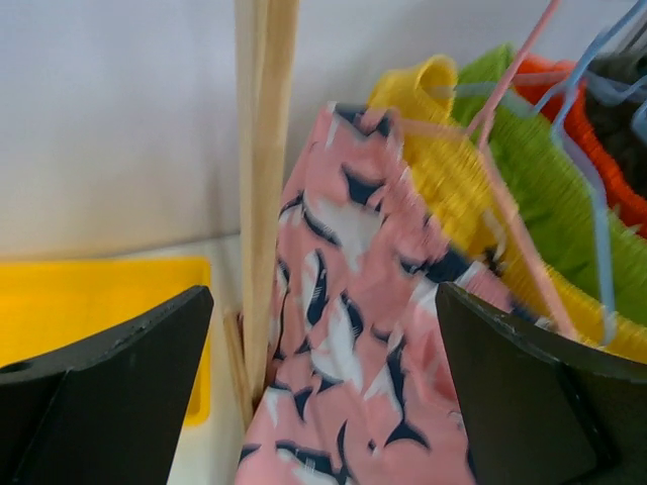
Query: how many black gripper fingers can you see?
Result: two gripper fingers
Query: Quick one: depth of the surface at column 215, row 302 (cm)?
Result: ~65.0 cm.
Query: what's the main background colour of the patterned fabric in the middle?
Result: the patterned fabric has a pink background.
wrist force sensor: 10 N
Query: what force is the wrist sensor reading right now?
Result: the wrist force sensor is reading 10 N.
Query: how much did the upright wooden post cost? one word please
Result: unknown
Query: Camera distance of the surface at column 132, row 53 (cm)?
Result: ~40.6 cm.
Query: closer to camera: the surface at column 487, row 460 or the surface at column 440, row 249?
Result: The surface at column 487, row 460.
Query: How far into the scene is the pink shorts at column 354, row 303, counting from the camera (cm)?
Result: ~36.8 cm.
